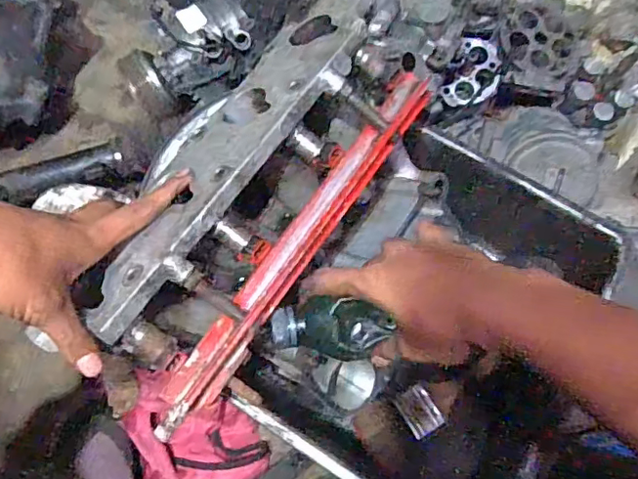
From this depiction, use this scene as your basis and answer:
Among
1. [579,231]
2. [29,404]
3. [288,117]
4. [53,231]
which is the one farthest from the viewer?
[29,404]

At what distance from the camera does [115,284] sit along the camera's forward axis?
0.373 metres

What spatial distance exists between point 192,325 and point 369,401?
0.199 m

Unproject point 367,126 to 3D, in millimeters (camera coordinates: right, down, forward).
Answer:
(39, -90, 438)

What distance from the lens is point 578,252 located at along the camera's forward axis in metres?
0.489

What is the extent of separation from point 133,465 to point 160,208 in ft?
1.314

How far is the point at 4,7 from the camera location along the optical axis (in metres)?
0.680

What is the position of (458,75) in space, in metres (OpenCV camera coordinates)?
(0.184, -0.216, 0.727)

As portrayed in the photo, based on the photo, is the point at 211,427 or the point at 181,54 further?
the point at 181,54

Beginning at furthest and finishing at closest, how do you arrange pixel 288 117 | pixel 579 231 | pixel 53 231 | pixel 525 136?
pixel 525 136
pixel 579 231
pixel 288 117
pixel 53 231

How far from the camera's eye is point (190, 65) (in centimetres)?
73.5

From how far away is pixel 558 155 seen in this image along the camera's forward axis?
0.613 metres

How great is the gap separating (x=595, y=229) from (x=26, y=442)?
0.709 m

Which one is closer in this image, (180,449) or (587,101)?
(180,449)

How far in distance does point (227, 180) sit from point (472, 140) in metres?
0.463

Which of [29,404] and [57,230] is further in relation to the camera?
[29,404]

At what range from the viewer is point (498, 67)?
71.1 centimetres

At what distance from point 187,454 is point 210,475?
0.139ft

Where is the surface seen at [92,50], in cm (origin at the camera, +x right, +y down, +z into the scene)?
(-36.3, -30.3, 88.2)

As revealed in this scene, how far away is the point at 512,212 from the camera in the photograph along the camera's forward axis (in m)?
0.520

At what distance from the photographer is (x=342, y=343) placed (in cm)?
41.3

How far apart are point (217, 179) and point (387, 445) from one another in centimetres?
29.7

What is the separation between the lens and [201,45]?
0.727 meters
